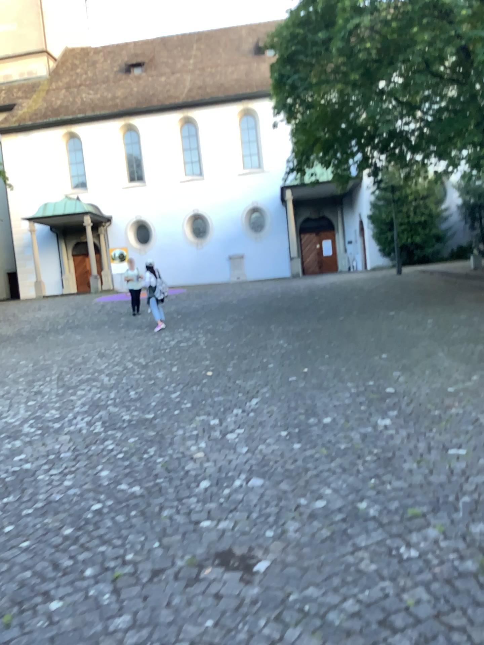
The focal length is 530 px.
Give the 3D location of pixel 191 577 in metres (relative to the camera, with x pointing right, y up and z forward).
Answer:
(-0.23, -1.24, 2.53)

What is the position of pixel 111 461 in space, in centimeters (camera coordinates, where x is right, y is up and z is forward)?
(-102, -115, 420)

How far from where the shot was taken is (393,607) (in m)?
2.14

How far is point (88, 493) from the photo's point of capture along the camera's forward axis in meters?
3.64

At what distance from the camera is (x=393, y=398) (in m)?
4.99

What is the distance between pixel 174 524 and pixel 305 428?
1.69 meters

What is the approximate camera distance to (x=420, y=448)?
378 centimetres

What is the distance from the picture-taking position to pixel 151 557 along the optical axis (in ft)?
9.02

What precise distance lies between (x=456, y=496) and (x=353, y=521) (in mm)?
650

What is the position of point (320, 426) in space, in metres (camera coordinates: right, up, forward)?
(0.67, -0.93, 4.50)

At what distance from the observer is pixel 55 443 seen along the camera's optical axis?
470cm

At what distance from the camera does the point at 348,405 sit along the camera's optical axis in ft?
16.2

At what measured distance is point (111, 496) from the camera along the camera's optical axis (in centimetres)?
356

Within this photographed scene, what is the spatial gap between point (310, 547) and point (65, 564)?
126 cm

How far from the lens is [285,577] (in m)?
2.45
